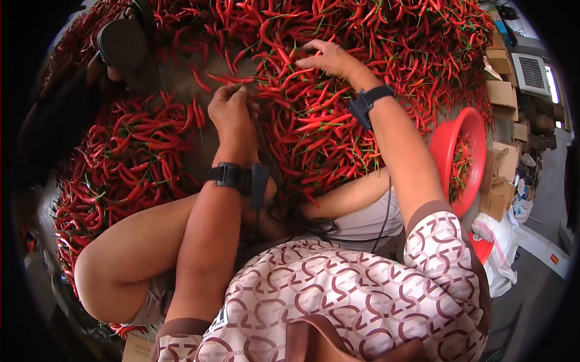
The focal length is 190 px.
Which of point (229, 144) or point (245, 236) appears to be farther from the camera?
point (245, 236)

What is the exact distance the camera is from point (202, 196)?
0.24m

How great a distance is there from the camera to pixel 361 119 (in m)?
0.33

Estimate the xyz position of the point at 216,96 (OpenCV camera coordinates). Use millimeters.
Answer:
(-139, -155, 272)

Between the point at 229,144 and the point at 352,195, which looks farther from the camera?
the point at 352,195

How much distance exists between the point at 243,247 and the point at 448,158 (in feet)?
2.17

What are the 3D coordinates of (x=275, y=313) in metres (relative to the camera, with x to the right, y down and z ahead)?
(-0.022, 0.130, 0.157)

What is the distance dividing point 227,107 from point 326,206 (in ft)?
1.01

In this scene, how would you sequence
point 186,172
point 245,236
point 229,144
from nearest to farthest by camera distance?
1. point 229,144
2. point 186,172
3. point 245,236

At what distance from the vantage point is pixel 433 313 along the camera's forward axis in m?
0.11

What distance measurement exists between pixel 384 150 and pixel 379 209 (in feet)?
0.58

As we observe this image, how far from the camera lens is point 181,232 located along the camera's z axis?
0.753 feet

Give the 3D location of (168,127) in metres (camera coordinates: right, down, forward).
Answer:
(-0.279, -0.129, 0.317)

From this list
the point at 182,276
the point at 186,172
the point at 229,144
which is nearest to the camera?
the point at 182,276

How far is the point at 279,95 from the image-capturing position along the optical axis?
34.7cm

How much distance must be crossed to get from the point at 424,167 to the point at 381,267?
152 millimetres

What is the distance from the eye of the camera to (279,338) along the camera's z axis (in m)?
0.13

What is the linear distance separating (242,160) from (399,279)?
27.9cm

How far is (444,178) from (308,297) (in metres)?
0.57

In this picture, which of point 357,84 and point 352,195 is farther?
point 352,195

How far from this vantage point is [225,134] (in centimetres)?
27.0

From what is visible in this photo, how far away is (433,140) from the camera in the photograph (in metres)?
0.55

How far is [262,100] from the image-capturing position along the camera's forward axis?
0.37 m
